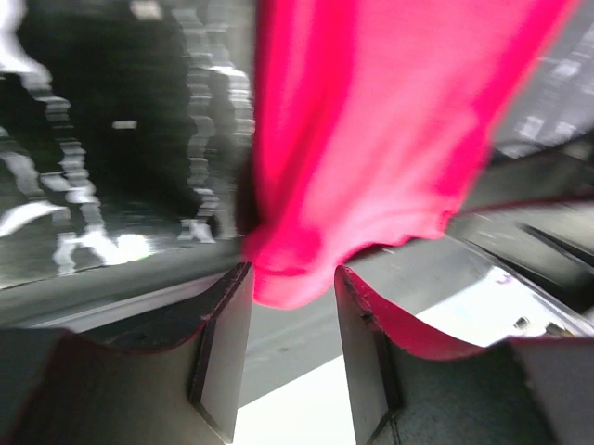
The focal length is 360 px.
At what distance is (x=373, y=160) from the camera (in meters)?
0.157

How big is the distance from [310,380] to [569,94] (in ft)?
0.979

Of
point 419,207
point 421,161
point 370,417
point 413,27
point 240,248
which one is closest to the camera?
point 370,417

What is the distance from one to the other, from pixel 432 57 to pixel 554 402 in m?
0.146

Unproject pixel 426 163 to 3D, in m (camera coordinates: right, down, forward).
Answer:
(0.066, -0.032, 0.186)

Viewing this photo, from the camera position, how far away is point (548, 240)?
16.8 cm

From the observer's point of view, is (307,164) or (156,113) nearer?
(156,113)

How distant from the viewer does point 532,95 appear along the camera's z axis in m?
0.230

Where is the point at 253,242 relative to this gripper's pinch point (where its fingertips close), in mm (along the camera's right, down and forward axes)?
(-17, -12, 4)

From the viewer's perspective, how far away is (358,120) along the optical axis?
14.0 cm

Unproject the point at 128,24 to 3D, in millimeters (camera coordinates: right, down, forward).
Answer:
(-41, -49, 87)

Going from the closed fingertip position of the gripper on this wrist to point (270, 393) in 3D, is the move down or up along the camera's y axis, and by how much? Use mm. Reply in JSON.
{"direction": "down", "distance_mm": 108}

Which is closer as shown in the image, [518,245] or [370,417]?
[370,417]

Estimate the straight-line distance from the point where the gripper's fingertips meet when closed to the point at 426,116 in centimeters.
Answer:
9.2

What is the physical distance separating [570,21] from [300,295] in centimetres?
21.4

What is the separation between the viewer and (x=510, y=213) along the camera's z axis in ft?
0.557

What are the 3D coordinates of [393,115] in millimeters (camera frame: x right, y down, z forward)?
(40, -46, 151)

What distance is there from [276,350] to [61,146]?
0.596 feet

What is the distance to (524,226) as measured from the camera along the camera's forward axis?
0.171m

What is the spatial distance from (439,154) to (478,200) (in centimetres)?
5.8

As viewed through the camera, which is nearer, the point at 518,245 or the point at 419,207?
the point at 518,245

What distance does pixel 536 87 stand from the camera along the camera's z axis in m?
0.227

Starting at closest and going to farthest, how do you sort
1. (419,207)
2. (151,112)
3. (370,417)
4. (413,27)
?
(370,417), (151,112), (413,27), (419,207)

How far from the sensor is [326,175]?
0.144 meters

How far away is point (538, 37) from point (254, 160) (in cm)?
15.6

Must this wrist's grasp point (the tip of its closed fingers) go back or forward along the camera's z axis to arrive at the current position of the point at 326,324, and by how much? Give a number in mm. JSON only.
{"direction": "forward", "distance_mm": 108}

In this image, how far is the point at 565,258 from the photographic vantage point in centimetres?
16.7
